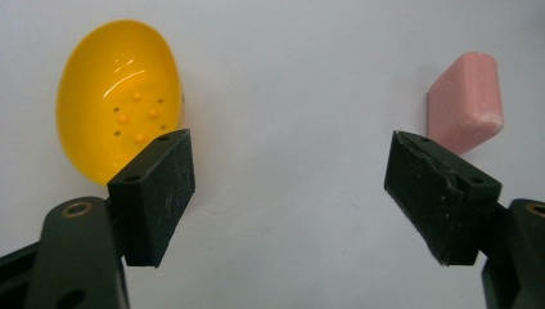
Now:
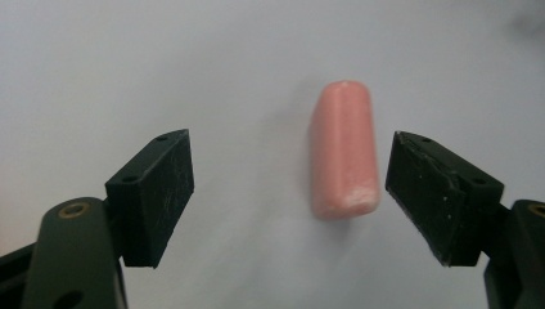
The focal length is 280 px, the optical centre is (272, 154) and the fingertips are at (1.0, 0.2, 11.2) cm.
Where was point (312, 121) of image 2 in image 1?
[433, 88]
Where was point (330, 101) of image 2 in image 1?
[466, 63]
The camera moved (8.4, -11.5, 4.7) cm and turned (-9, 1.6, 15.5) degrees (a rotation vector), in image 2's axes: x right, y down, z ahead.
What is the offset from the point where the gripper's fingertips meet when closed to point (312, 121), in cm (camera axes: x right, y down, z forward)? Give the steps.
Match in image 1: (433, 88)
Lens distortion: small
Without the rotation = (433, 88) rotated by (9, -1.6, -15.5) degrees = (402, -1)
Shift in y = -1 - 121 = -122 px
Pixels from centre = -1 - 154 = -155 px
Depth = (focal length * move down - pixels from centre * move ahead) / shift = (280 * (-11.5) - (-155) * 4.7) / (-122) = (-3220 - (-728.5)) / (-122) = -2491.5 / (-122) = 20.4 cm
Right of the camera = (x - centre x) * depth / focal length = (312 - 272) * 20.4 / 280 = 2.9 cm
Down from the camera = (y - centre y) * depth / focal length = (121 - 154) * 20.4 / 280 = -2.4 cm
Offset = (right, down, depth) - fingertips = (2.9, -2.4, 20.4) - (1.0, 0.2, 11.2) = (1.9, -2.6, 9.2) cm
Between the fingers? no
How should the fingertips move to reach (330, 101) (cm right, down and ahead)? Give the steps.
Match in image 1: (466, 63)
Lens distortion: small
Without the rotation = (466, 63) rotated by (9, -1.6, -15.5) degrees = (431, -38)
Shift in y = -38 - 101 = -139 px
Pixels from centre = -38 - 154 = -192 px
Depth = (focal length * move down - pixels from centre * move ahead) / shift = (280 * (-11.5) - (-192) * 4.7) / (-139) = (-3220 - (-902.4)) / (-139) = -2317.6 / (-139) = 16.7 cm
Right of the camera = (x - centre x) * depth / focal length = (330 - 272) * 16.7 / 280 = 3.5 cm
Down from the camera = (y - centre y) * depth / focal length = (101 - 154) * 16.7 / 280 = -3.2 cm
Offset = (right, down, depth) - fingertips = (3.5, -3.2, 16.7) - (1.0, 0.2, 11.2) = (2.5, -3.4, 5.5) cm
Between the fingers? no
